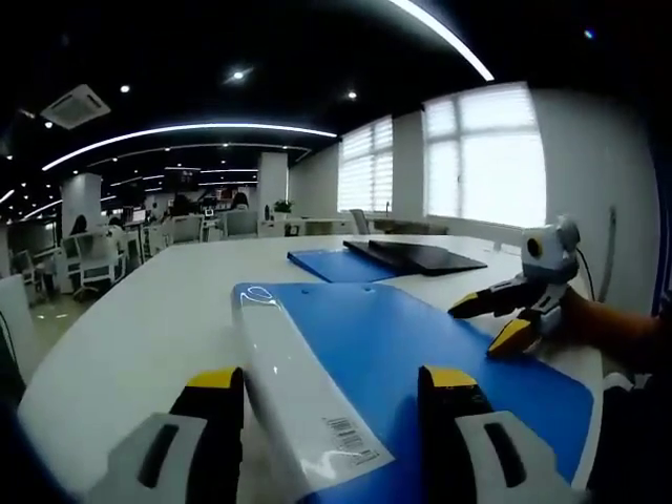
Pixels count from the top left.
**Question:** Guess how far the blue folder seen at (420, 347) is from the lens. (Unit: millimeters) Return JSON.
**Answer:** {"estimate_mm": 167}

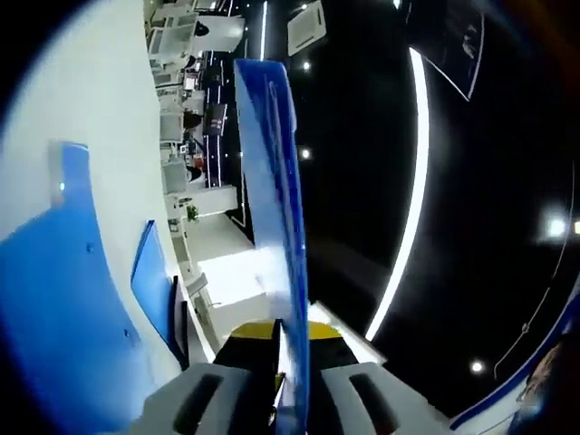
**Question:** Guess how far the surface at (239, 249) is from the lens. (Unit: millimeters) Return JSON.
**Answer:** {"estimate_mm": 5045}

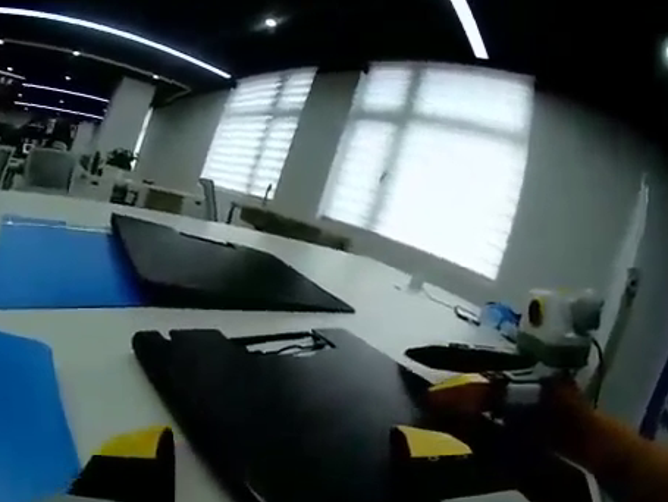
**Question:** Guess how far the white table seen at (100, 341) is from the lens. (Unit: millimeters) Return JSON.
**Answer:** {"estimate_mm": 152}

